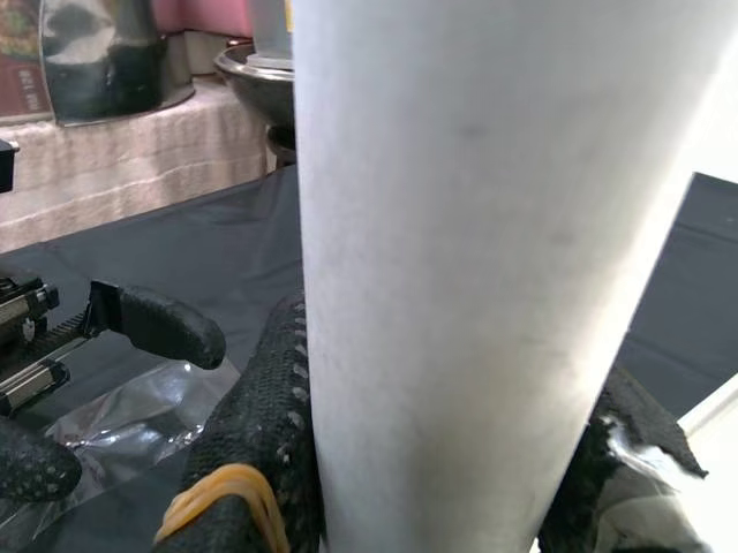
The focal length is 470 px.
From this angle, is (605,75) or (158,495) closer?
(605,75)

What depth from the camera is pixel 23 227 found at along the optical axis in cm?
59.5

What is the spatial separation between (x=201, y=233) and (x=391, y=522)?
0.434 metres

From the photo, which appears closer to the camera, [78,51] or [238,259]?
[238,259]

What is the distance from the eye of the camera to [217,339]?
240 millimetres

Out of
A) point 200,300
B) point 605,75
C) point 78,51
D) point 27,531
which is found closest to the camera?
point 605,75

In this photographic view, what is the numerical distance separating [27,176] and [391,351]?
69.2cm

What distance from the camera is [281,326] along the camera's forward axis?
7.4cm

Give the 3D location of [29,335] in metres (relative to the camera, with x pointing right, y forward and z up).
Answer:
(-0.154, 0.211, -0.029)

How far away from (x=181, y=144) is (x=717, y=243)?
69.2 cm

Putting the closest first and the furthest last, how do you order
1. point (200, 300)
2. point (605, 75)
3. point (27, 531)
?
point (605, 75) < point (27, 531) < point (200, 300)

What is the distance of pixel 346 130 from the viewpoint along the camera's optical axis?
0.051 m

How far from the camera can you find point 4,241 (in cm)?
58.6

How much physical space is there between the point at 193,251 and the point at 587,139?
425mm

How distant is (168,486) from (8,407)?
0.301 ft

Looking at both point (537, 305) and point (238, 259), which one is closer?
point (537, 305)

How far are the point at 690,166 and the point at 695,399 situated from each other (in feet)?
1.092

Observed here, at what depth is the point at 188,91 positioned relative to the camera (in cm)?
71.7

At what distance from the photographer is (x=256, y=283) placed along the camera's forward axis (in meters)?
0.392

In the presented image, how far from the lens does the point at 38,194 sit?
59.6 centimetres

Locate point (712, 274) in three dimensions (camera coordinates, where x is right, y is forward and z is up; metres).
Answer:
(0.312, 0.422, -0.002)

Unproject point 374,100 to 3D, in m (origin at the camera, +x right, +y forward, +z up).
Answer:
(0.001, 0.048, 0.018)

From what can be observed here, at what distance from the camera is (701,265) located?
17.07 inches
